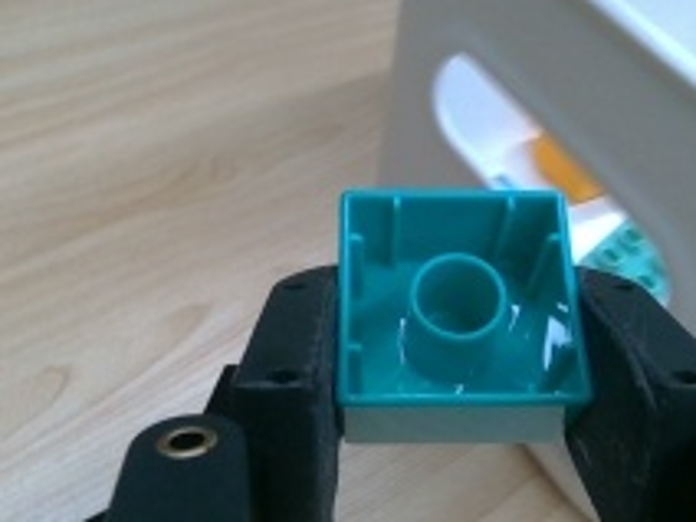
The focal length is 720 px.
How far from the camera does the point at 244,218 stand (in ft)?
0.931

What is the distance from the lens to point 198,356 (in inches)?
9.60

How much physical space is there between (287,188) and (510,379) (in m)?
0.210

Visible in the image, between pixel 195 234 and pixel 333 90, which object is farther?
pixel 333 90

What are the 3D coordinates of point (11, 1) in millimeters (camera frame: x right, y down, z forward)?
(-160, -124, 351)

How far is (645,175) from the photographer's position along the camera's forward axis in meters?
0.136

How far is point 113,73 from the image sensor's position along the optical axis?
12.87 inches

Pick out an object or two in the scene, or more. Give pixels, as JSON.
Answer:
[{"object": "teal square plastic building brick", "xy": [464, 316]}]

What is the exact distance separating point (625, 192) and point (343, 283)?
0.248 ft

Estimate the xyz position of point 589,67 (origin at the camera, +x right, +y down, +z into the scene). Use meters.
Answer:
(0.047, -0.038, 0.138)

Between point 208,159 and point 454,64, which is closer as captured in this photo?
point 454,64

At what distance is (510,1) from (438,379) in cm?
9.3

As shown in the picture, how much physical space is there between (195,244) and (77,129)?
0.079 m

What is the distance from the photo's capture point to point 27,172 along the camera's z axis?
286mm

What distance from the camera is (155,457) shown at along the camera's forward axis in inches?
2.62

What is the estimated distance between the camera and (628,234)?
0.891 ft

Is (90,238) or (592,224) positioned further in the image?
(592,224)

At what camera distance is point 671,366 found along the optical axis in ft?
0.243
